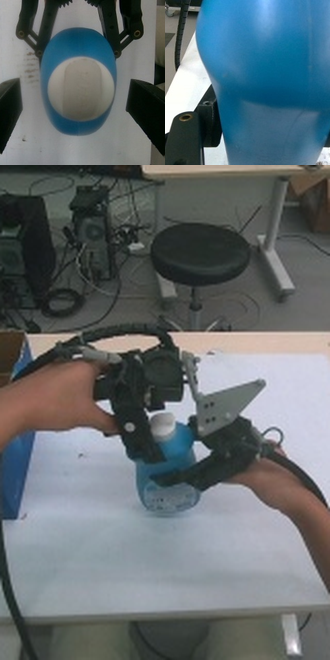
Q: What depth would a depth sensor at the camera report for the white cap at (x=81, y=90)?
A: 8.2 cm.
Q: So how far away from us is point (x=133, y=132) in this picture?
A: 31.1 cm.
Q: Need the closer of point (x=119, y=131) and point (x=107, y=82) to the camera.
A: Point (x=107, y=82).
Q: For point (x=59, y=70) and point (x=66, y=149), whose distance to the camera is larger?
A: Point (x=66, y=149).
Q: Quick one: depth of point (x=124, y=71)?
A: 30.1 cm.
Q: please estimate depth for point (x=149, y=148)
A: 31.6 cm.
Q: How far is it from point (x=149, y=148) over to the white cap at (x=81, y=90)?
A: 29.6 cm.
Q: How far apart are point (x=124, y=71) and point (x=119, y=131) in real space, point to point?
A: 11.8 cm.
